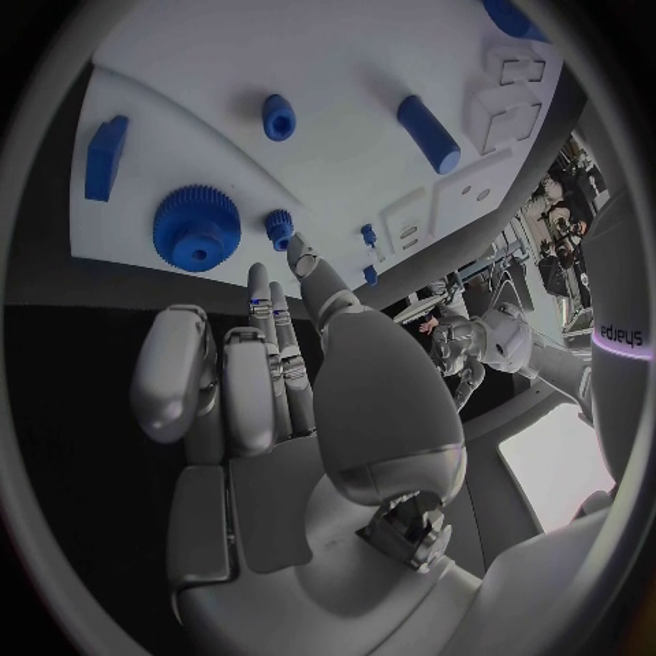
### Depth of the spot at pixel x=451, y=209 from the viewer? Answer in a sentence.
Along the camera's viewing axis, the spot at pixel x=451, y=209 is 7.4 in out.

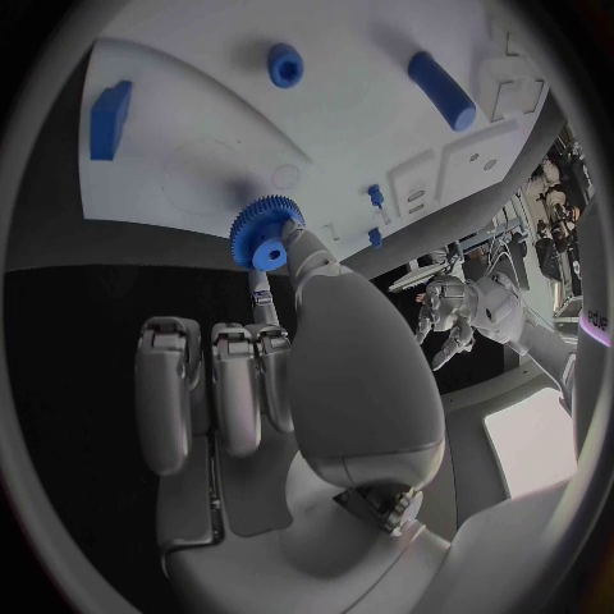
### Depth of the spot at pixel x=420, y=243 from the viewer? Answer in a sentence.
Along the camera's viewing axis, the spot at pixel x=420, y=243 is 15.8 in out.

